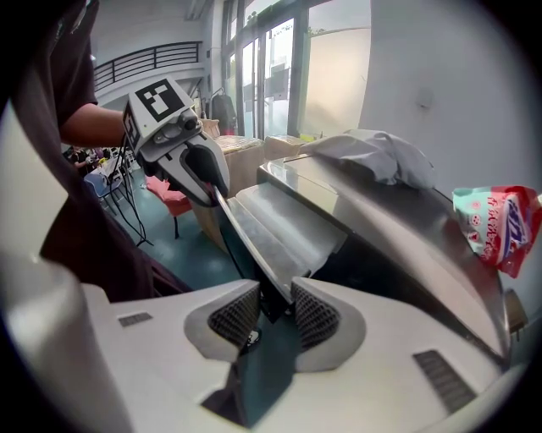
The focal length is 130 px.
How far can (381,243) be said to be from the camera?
10.5 cm

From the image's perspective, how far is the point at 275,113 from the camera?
1.562 m

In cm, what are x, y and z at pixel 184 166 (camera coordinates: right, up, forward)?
(-13.1, 7.0, 15.3)

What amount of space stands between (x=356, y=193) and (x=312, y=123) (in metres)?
1.524

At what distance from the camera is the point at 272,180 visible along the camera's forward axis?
0.222 m

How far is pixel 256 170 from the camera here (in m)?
0.691

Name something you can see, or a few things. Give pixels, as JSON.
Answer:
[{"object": "pink detergent pouch", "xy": [490, 219]}]

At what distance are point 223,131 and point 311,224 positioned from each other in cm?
277.8

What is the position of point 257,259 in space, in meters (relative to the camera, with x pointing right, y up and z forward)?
(-0.017, -0.040, 0.110)

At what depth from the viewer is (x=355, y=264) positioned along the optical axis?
0.124 meters

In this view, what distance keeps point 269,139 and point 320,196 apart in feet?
4.583

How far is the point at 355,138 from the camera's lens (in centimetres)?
21.7

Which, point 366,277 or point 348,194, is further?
point 348,194

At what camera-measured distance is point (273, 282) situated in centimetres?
9.9

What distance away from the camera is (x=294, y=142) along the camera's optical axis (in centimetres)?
116.4

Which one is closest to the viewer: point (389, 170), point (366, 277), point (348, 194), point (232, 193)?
point (366, 277)

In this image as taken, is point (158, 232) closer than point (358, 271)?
No
